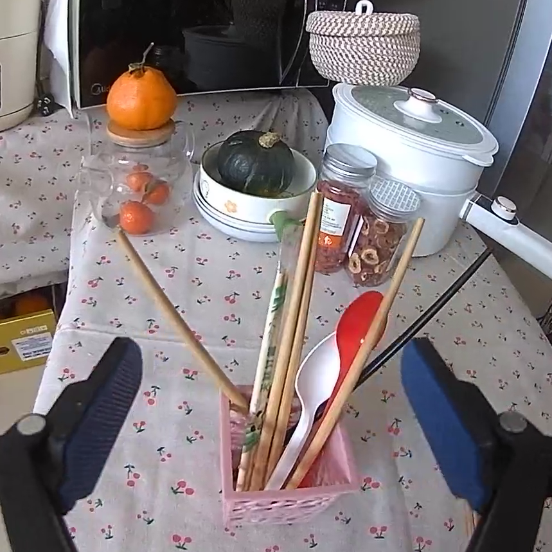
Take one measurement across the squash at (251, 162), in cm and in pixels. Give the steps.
Real size ≈ 9.6 cm
Opposite edges: (217, 159), (294, 166)
Apparent size = sqrt((294 - 217)^2 + (166 - 159)^2) = 77 px
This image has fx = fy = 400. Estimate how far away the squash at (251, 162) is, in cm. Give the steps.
Distance from the camera = focal length * real size / apparent size = 400 * 9.6 / 77 = 49.9 cm
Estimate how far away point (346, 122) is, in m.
0.457
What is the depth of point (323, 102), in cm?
78.9
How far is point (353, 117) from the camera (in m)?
0.442
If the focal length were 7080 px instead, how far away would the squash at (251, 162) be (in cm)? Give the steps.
Distance from the camera = focal length * real size / apparent size = 7080 * 9.6 / 77 = 882.7 cm
